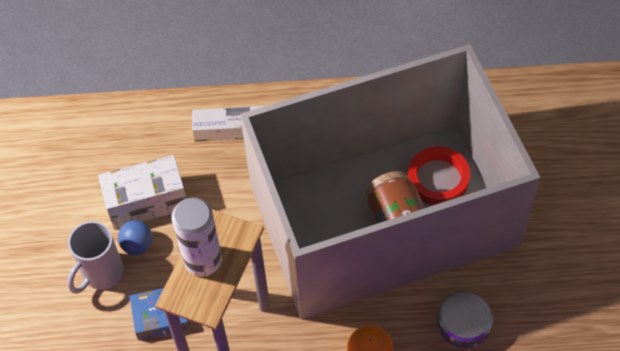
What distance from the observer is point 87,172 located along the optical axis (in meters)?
1.970

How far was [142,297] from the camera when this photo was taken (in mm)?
1817

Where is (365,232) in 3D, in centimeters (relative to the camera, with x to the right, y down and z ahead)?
(7.9, 8.2, 164.6)

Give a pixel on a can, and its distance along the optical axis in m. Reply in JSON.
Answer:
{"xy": [465, 319], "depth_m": 1.772}

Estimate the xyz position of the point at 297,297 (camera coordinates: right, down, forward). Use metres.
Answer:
(-0.018, 0.186, 1.755)

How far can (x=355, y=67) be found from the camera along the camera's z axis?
10.151 feet

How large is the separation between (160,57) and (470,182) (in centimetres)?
141.6

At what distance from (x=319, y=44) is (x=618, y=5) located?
0.832 meters

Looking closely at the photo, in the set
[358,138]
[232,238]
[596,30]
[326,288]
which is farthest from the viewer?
[596,30]

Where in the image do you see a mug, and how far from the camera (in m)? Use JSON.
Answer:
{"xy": [96, 268], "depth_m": 1.790}

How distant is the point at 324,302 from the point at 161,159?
364 millimetres

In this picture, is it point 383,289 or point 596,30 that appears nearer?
point 383,289

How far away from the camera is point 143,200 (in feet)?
6.111

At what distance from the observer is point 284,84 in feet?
6.731

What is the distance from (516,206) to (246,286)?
45.0cm

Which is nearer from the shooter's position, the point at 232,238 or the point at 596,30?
the point at 232,238

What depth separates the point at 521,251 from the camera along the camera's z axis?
1.868m

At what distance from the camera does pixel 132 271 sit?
1.871 metres

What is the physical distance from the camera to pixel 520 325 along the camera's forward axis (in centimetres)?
180.3
